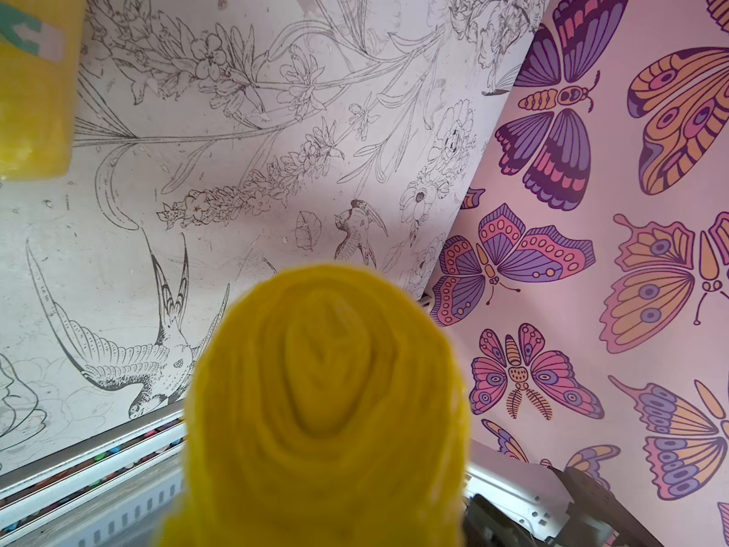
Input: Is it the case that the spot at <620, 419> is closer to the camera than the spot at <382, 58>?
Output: No.
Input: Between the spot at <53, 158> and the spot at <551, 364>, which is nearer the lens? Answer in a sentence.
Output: Between the spot at <551, 364> and the spot at <53, 158>, the one that comes first in depth is the spot at <53, 158>.
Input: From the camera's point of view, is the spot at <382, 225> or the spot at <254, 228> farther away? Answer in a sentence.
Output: From the camera's viewpoint, the farther of the spot at <254, 228> and the spot at <382, 225> is the spot at <382, 225>.
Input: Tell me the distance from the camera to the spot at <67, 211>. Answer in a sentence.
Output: The depth of the spot at <67, 211> is 146 millimeters.
